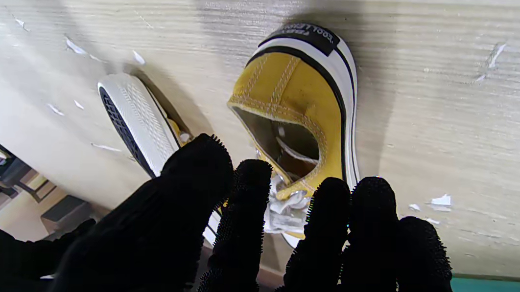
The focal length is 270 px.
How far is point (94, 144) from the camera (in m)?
0.452
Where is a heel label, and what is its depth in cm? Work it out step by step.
Position in the image: (304, 32)
Endpoints: (272, 32), (338, 42)
Span in pixels = √((338 − 272)² + (42 − 32)²) = 67 px
Actual span ≈ 3.5 cm
Depth = focal length × actual span / span in pixels = 270 × 3.5 / 67 = 14.1 cm
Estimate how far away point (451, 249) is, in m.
0.275
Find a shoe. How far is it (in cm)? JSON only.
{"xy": [292, 102], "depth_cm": 12.5}
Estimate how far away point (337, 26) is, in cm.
14.8
